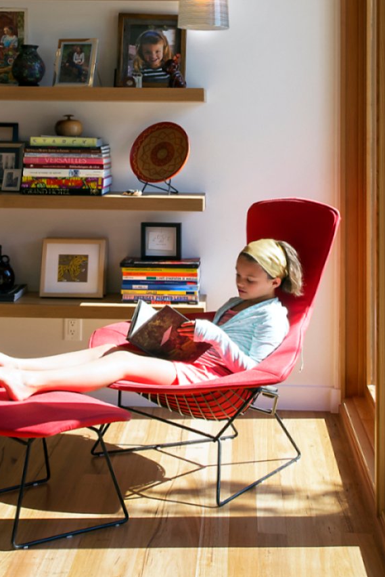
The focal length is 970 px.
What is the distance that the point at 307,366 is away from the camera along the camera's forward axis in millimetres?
4487

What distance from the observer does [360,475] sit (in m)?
3.63

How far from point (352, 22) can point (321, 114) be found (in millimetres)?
426

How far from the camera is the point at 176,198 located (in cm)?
421

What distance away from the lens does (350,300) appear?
14.2ft

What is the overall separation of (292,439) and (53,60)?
193cm

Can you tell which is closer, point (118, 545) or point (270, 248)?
point (118, 545)

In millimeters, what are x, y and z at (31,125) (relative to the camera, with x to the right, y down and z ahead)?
(-738, -744, 4387)

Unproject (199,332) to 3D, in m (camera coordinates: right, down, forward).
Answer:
(0.02, 0.15, 3.41)

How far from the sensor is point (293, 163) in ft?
14.3

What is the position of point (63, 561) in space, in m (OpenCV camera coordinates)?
(-0.38, 0.77, 2.92)

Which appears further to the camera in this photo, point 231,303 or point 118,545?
point 231,303

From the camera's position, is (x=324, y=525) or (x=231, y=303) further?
(x=231, y=303)

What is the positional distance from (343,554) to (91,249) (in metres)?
1.84

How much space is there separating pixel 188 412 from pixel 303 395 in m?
1.27

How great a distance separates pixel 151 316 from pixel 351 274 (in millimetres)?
1133

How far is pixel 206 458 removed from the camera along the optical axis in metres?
3.84

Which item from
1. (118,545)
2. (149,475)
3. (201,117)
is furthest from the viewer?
(201,117)

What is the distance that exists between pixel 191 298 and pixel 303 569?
151cm

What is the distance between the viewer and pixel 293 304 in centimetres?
377

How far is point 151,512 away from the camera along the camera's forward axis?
3.29 meters

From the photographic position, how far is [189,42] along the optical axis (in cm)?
429

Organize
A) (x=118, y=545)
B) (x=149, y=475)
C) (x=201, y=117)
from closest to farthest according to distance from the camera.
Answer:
(x=118, y=545) < (x=149, y=475) < (x=201, y=117)
